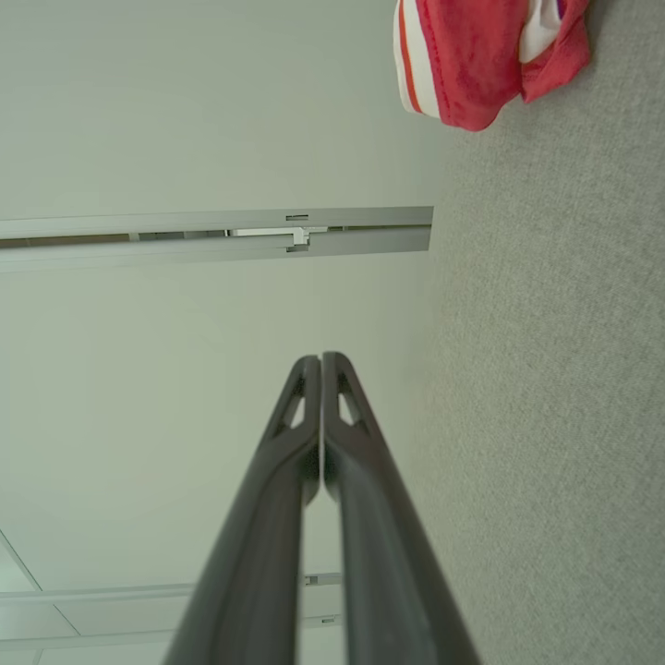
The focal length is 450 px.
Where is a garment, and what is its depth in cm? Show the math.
Position in the image: (486, 55)
Endpoints: (395, 66), (586, 66)
Size in pixels = 586 - 395 = 191 px
Physical size ≈ 8.2 cm
Depth = focal length × physical size / size in pixels = 450 × 8.2 / 191 = 19.3 cm
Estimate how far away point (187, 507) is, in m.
1.079
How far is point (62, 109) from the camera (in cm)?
61.5
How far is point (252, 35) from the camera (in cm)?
58.3
